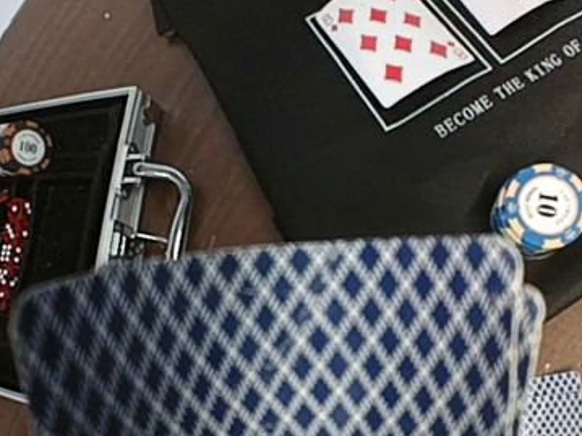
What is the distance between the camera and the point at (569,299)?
0.231 m.

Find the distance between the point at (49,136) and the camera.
0.376 m.

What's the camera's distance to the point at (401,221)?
0.271 m.

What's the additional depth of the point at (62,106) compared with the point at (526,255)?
0.112 m.

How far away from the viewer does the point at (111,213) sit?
0.309 m.

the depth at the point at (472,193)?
0.264 m.

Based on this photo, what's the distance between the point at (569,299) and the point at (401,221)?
0.092 m.

